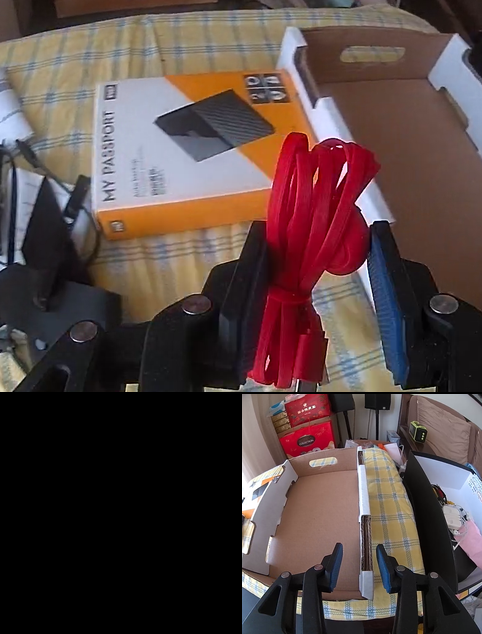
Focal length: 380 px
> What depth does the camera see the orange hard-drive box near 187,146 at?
roughly 23 cm
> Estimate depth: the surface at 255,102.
roughly 25 cm
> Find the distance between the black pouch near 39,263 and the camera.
roughly 22 cm
